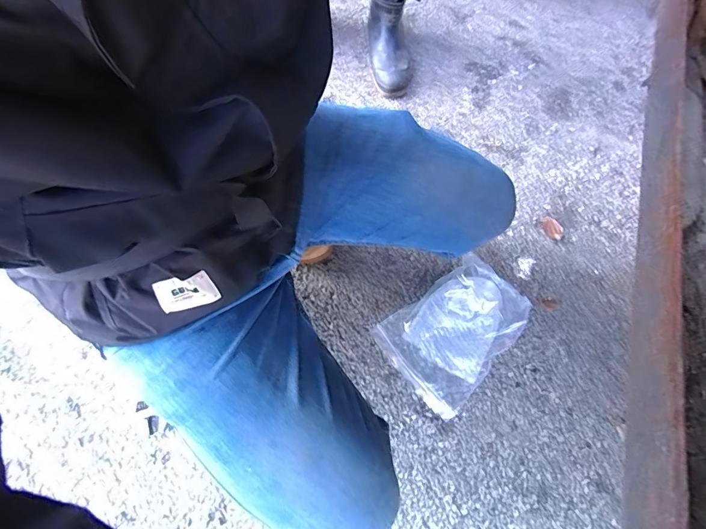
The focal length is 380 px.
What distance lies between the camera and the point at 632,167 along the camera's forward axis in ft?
2.599

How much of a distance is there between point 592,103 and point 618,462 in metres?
0.743

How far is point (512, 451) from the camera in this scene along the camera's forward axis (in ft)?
2.025

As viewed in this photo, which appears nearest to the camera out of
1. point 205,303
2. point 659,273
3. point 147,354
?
point 659,273

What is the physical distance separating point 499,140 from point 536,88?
0.594ft

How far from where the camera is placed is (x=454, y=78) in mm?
903

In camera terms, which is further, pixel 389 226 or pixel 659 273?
pixel 389 226

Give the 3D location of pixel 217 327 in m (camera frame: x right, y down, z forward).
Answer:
(-0.137, 0.064, 0.383)

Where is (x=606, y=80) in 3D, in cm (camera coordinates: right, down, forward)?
(59.0, -42.7, 88.1)

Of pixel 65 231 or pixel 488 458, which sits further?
pixel 488 458

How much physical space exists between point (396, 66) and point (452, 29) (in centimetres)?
25.4

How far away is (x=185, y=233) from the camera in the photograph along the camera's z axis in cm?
31.0

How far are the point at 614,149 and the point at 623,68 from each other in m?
0.241

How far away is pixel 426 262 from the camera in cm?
73.9

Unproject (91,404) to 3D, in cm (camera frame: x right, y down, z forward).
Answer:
(-44.1, 23.6, 63.7)

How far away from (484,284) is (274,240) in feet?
1.478

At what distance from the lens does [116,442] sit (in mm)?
621

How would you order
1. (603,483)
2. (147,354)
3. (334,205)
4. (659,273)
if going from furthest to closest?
(603,483), (334,205), (147,354), (659,273)

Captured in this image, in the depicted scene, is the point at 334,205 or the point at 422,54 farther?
the point at 422,54

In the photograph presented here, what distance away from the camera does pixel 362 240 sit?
0.518 metres

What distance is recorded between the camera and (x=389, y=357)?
0.660 m

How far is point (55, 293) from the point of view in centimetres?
34.2

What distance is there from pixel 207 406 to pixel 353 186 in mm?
292
